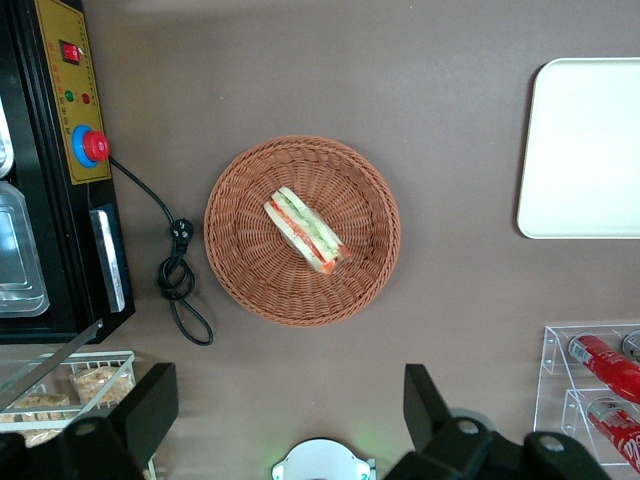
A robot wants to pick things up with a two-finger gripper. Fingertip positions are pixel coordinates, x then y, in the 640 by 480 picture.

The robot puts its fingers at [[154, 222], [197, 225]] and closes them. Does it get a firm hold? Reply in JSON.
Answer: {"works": false, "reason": "off_balance"}

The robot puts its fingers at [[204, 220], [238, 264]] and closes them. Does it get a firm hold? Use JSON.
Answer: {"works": false, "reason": "misses"}

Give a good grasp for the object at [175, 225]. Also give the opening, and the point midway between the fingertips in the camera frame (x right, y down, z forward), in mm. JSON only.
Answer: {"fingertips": [[157, 258], [190, 261]], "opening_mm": 55, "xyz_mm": [-249, 24, 646]}

